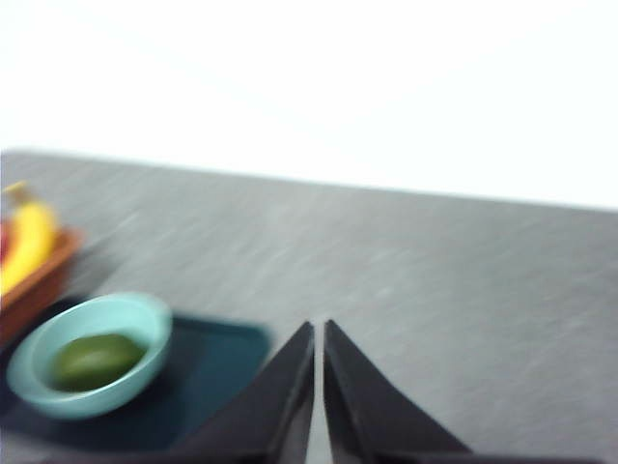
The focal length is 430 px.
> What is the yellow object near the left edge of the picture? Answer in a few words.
A banana
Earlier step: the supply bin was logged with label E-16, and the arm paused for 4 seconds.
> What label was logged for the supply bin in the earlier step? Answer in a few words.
Label E-16
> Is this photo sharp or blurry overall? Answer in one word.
Blurry
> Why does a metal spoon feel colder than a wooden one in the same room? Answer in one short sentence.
Metal conducts heat away from your hand faster than wood does.
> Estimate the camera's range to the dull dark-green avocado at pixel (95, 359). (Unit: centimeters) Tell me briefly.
I'd estimate 38.2cm.
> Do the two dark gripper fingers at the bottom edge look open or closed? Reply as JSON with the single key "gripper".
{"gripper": "closed"}
